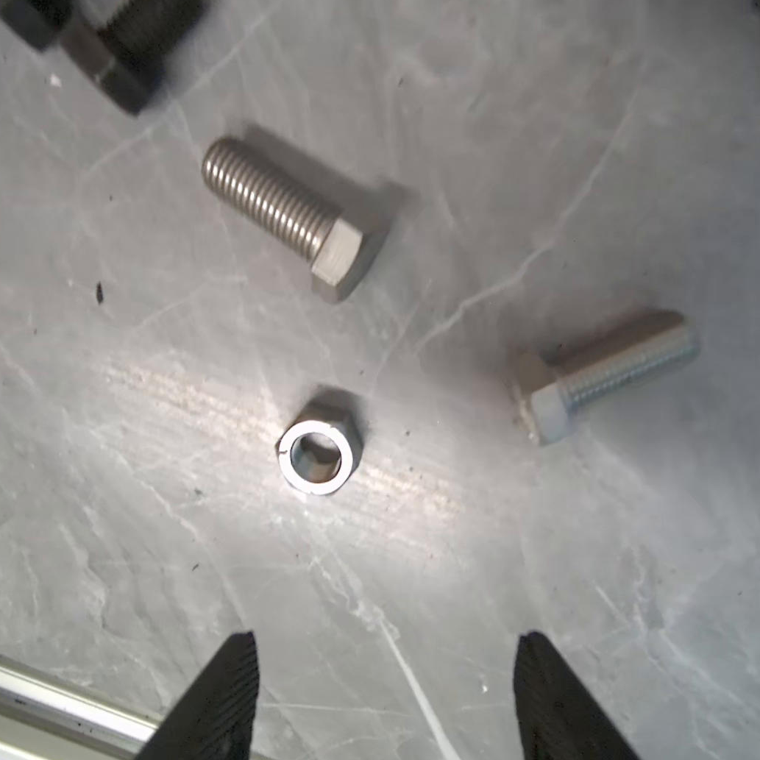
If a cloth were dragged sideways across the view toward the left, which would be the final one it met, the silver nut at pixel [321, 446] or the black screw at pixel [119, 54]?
the black screw

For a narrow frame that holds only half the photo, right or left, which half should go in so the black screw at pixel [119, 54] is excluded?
right

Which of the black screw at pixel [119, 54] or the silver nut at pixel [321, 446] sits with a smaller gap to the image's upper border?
the black screw

